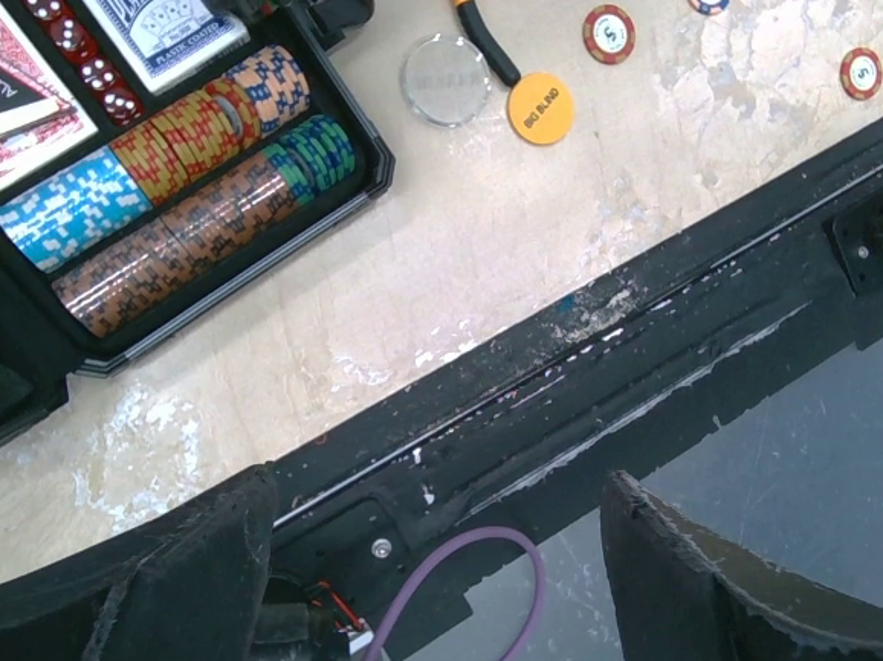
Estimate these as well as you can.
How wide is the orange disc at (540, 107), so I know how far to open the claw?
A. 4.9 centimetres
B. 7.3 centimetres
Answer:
A.
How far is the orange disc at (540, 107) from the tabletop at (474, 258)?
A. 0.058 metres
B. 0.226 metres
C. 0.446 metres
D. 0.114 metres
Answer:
D.
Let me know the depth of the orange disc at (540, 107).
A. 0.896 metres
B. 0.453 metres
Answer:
B.
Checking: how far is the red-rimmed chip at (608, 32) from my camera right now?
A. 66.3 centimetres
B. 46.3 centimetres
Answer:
B.
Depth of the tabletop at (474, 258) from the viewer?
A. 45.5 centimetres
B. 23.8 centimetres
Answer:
A.
